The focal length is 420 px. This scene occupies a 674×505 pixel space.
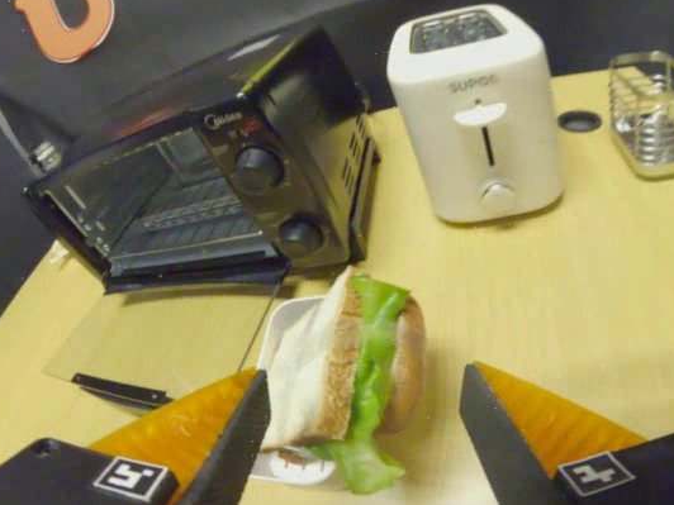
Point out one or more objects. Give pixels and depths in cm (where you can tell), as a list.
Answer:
- white toaster (478,112): 25.3 cm
- wire basket (655,115)

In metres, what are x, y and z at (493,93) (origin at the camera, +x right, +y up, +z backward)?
(0.108, 0.123, -0.247)

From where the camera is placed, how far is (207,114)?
0.830ft

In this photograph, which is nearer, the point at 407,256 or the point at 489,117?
the point at 489,117

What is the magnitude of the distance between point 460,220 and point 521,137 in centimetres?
10.1

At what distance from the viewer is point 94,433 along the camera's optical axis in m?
0.329

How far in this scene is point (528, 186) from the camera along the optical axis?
29.8 centimetres

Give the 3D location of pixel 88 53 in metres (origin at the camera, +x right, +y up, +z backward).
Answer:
(-0.573, 0.490, -0.691)

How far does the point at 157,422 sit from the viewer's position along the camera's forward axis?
104mm

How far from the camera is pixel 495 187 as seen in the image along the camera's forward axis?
29.9 centimetres

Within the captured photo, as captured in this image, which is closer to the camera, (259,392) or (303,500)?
(259,392)

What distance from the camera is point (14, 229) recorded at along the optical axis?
0.757 meters

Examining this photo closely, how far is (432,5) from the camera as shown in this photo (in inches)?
20.10

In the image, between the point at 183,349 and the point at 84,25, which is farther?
the point at 84,25

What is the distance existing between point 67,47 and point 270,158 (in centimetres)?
85.1

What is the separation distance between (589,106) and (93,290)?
0.732 metres

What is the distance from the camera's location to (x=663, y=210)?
25.7cm

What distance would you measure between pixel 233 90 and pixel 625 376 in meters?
0.331
